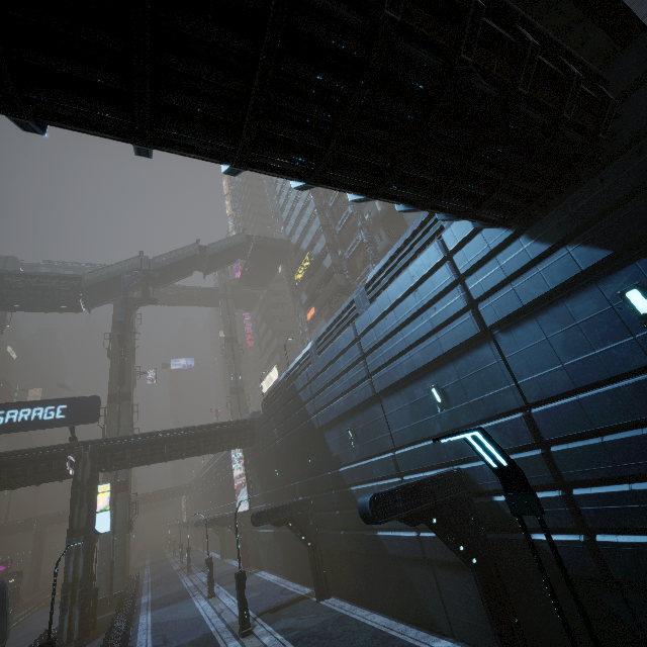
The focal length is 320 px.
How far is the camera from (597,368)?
7.23 meters

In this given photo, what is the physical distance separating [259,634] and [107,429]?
88.1 feet

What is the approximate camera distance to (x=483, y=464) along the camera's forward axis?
31.0ft

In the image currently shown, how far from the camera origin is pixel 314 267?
41281 millimetres

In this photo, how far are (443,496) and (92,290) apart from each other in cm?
3987

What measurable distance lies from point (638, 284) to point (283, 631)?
18.8 m

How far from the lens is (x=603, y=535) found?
7.04 m

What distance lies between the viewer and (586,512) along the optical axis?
7.23 metres

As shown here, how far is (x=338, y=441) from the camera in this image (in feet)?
56.4

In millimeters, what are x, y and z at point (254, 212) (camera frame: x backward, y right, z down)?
(-72875, -15600, -24937)

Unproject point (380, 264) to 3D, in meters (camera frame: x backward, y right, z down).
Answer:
(-14.99, 2.65, -2.74)

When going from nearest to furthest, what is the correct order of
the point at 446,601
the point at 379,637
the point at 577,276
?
the point at 577,276
the point at 446,601
the point at 379,637

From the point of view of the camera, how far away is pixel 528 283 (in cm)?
836

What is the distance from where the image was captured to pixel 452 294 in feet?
34.3

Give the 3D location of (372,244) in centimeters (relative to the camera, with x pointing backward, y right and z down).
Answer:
(-3231, 490, -793)

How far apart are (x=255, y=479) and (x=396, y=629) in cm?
2081

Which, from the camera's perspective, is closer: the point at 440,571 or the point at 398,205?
the point at 398,205

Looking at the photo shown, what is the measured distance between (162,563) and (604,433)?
66.6 metres

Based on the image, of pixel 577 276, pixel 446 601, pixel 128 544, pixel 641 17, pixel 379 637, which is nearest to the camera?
pixel 577 276

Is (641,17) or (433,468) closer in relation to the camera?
(433,468)

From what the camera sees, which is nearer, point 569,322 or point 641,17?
point 569,322

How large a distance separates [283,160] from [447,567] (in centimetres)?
1313

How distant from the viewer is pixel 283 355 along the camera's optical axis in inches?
2271
